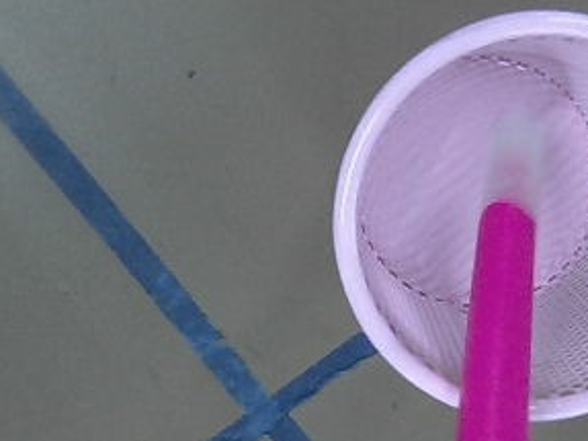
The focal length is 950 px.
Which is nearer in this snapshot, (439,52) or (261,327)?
(439,52)

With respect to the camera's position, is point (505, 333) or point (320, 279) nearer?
point (505, 333)

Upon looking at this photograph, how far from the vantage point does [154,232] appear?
1.005 ft

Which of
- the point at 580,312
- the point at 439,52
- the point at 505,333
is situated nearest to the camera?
the point at 439,52

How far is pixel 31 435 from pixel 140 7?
0.14m

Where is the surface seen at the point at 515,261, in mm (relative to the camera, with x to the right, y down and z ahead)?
(57, 10, 240)

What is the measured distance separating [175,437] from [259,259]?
66 mm

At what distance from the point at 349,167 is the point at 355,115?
96 millimetres

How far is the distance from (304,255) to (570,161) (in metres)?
0.09

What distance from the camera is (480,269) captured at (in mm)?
244

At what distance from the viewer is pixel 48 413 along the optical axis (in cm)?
31.6

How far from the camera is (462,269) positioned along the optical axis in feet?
0.98

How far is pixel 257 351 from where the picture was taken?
0.31 meters

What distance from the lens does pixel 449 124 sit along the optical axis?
295 mm

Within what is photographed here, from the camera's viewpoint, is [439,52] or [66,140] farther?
[66,140]

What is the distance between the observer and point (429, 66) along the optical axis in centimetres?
20.0

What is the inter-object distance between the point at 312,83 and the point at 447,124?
43mm

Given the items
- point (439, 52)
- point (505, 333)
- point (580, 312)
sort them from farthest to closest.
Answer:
point (580, 312)
point (505, 333)
point (439, 52)

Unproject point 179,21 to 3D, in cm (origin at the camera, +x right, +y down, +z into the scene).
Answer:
(-3.3, -5.8, 29.7)

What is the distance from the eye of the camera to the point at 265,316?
309mm

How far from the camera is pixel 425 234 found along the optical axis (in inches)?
11.70

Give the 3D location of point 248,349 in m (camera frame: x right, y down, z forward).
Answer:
(-0.015, 0.042, 0.311)

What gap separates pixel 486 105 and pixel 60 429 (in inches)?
6.73
